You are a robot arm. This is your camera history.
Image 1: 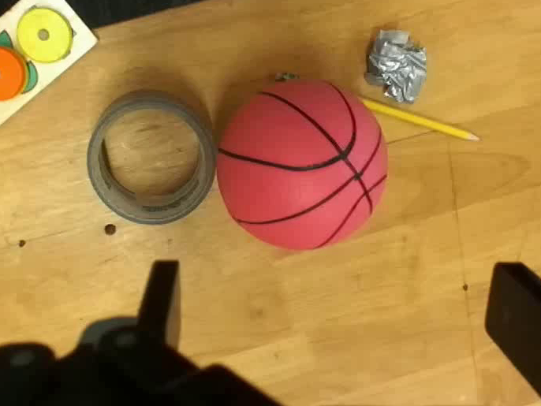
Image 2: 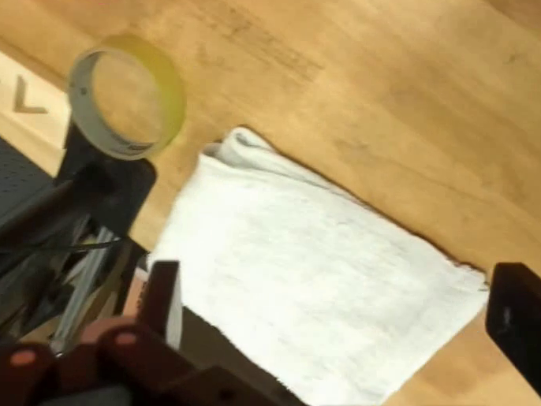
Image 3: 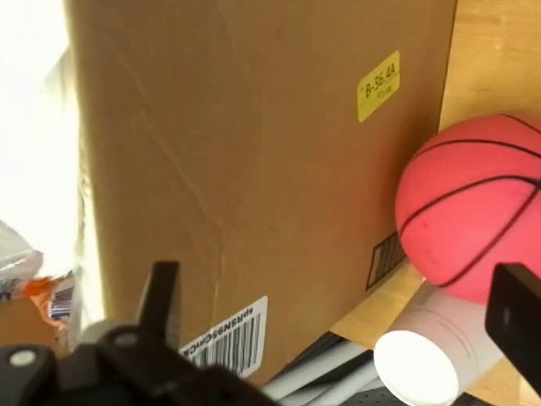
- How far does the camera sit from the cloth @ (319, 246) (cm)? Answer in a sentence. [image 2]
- Its depth is about 39.6cm.
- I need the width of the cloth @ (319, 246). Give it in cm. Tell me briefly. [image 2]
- About 21.0cm.
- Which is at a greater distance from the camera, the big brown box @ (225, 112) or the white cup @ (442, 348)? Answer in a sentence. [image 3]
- The white cup sits farther back.
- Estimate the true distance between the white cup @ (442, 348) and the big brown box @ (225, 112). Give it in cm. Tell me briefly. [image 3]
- Straight line: 22.1cm.
